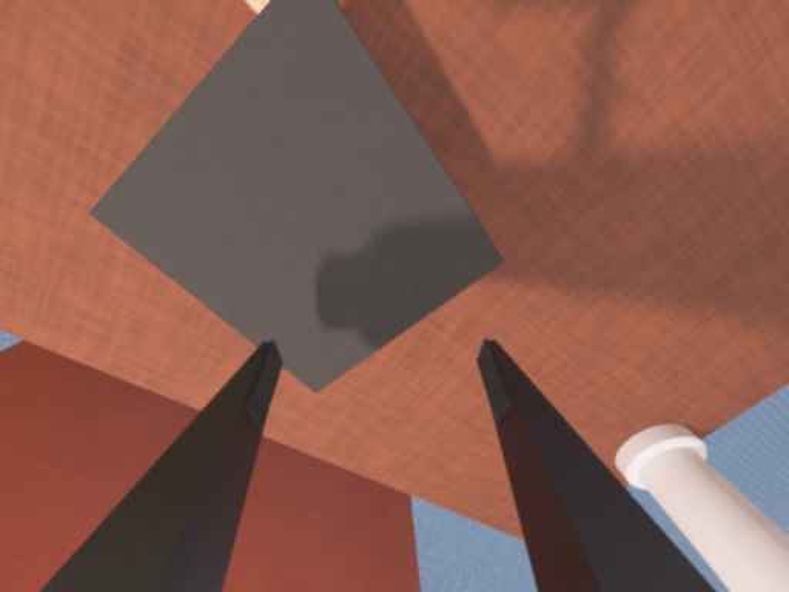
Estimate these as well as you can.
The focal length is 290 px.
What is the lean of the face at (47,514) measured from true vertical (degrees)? 0
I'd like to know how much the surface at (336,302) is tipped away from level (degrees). 0
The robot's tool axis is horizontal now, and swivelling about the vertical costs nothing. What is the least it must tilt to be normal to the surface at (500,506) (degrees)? 90
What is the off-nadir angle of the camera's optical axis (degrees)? 25
